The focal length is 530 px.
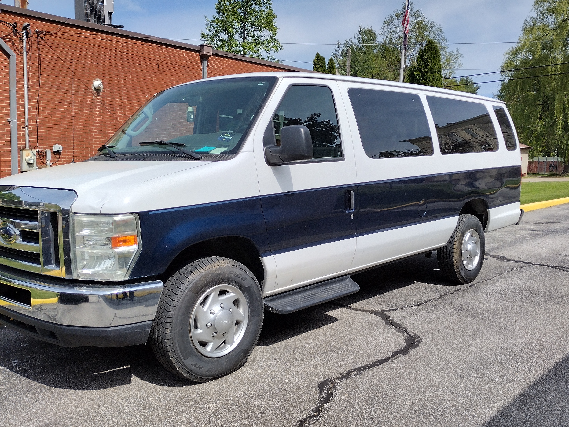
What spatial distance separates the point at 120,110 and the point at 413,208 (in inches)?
352

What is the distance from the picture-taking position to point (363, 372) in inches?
152

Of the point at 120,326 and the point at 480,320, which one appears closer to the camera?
the point at 120,326

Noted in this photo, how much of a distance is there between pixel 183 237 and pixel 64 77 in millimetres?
9135

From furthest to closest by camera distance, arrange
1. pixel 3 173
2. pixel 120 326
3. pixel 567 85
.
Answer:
pixel 567 85 → pixel 3 173 → pixel 120 326

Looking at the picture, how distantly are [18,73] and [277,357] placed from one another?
8.95 meters

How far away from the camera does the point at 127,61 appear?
12.3m

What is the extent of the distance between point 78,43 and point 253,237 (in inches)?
368

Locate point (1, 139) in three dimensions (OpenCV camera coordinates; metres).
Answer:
(-5.35, -1.41, 10.25)

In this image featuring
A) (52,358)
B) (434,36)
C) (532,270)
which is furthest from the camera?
(434,36)

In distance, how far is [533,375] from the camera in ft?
12.3

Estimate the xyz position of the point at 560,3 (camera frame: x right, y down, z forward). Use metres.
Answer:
(19.26, -14.64, 35.73)

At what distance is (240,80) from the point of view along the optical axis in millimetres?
4502

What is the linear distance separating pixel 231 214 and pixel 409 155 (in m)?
2.30

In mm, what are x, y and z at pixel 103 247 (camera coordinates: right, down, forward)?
(-1090, 205, 3233)

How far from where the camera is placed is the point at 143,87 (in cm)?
1267

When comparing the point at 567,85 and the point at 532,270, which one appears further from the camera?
the point at 567,85

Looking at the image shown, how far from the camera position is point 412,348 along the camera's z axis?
431 centimetres

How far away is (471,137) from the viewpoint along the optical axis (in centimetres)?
627

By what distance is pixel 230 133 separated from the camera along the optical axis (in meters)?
4.02

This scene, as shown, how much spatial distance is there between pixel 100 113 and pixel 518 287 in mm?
9464

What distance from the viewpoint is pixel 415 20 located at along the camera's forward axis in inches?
2246
